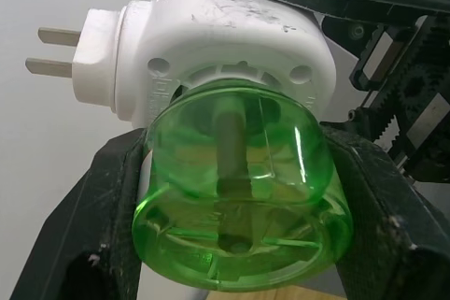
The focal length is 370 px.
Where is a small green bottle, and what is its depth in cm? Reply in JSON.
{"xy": [243, 210], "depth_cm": 6.5}
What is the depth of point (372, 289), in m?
0.066
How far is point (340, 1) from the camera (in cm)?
9.0
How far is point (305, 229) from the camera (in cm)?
6.9
